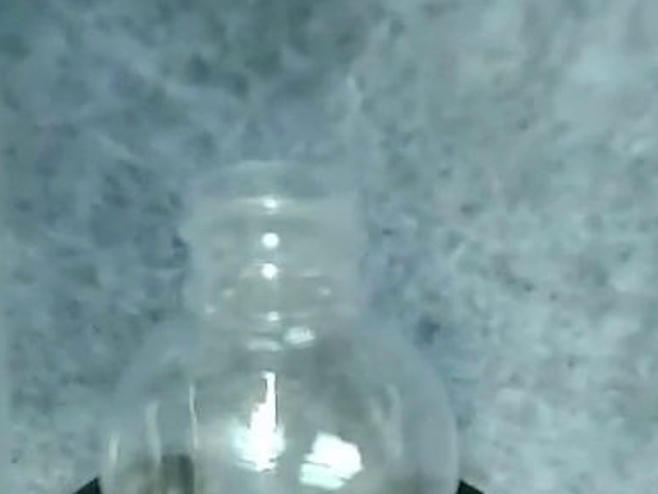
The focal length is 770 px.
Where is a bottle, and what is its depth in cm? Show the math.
Position in the image: (278, 475)
Endpoints: (109, 450), (455, 450)
Apparent span = 455 − 109 = 346 px
Actual span ≈ 5.1 cm
Distance = focal length × actual span / apparent span = 770 × 5.1 / 346 = 11.3 cm
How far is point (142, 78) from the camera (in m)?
0.097
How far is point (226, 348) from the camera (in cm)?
10.6
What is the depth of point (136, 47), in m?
0.095
